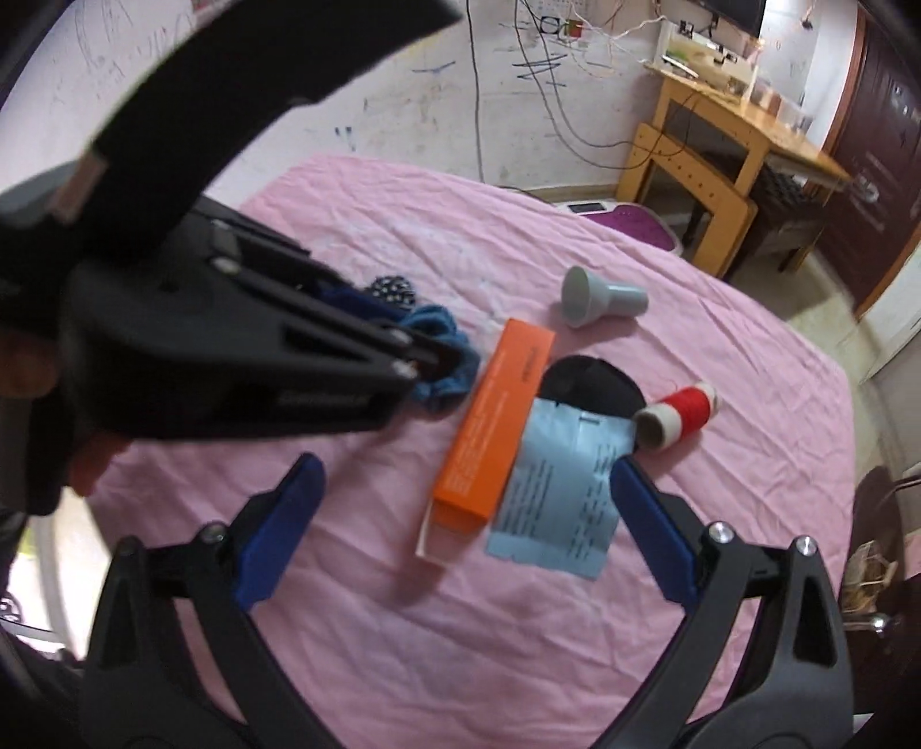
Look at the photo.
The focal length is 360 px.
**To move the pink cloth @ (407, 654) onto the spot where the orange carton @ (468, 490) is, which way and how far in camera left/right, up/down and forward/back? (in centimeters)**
right: 2.5 cm, up: 7.2 cm, forward: 1.7 cm

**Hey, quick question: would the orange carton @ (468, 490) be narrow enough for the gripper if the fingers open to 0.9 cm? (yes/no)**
no

